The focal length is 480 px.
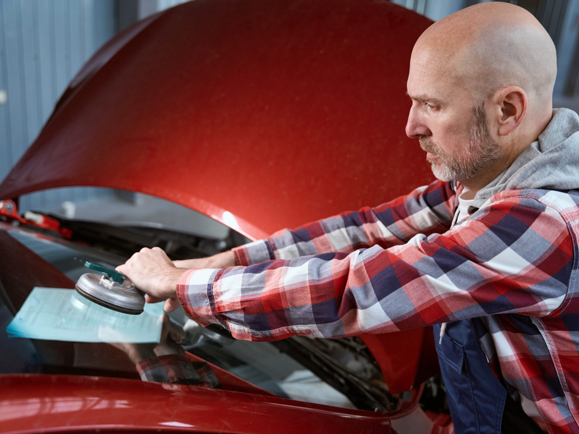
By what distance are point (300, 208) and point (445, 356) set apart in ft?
1.62

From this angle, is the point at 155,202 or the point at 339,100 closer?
the point at 339,100

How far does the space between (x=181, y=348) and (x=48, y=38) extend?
340 cm

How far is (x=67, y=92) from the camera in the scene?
5.88ft

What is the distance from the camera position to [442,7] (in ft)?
17.0

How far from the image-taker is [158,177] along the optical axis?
1.32 metres

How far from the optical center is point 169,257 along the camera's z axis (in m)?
1.51

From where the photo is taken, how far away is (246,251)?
1115 millimetres

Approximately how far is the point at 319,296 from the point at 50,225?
1.26 meters

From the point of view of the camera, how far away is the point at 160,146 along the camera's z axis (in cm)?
138

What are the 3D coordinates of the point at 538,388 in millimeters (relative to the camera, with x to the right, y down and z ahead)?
(439, 302, 846)

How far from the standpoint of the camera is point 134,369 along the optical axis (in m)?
0.83

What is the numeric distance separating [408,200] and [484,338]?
39 cm

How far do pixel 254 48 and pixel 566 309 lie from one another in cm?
111

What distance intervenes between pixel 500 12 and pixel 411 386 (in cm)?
79

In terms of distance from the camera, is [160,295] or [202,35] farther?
[202,35]

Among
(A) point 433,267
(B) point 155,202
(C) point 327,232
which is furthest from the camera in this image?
(B) point 155,202

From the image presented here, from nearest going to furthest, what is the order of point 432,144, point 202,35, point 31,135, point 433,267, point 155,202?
point 433,267 → point 432,144 → point 202,35 → point 31,135 → point 155,202

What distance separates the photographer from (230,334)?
113 centimetres

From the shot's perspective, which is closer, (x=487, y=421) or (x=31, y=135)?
(x=487, y=421)

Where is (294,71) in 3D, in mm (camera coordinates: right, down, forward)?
(14, -423, 1393)

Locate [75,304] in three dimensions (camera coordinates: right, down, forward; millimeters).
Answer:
(-437, 180, 982)

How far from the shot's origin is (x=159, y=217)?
4173 millimetres
